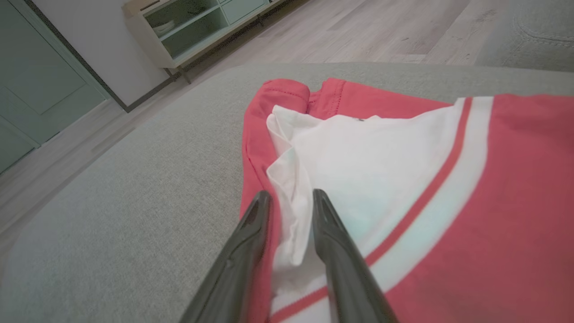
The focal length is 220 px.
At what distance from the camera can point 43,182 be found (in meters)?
1.489

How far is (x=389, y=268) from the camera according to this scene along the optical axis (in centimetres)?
8.1

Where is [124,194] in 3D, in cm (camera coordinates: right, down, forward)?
(-16.0, 1.4, 21.5)

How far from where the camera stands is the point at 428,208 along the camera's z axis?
3.53 inches

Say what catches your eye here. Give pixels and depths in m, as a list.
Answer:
- red garment [516, 179]: 0.084 m

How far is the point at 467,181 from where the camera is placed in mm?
90

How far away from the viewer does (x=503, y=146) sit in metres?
0.094

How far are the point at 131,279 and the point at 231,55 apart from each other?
200.3cm

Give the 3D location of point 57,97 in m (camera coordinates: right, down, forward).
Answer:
(-2.313, -0.830, 2.109)

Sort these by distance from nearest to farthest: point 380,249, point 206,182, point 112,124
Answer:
point 380,249 < point 206,182 < point 112,124

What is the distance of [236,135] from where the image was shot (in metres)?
0.208

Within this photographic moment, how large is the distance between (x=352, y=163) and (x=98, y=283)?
190 mm

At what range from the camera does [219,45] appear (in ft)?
6.612

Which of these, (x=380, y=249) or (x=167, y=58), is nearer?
(x=380, y=249)

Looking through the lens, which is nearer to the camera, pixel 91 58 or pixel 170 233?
pixel 170 233

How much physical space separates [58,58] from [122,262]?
3063 mm

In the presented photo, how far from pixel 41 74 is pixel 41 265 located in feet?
9.705

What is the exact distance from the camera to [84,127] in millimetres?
1999
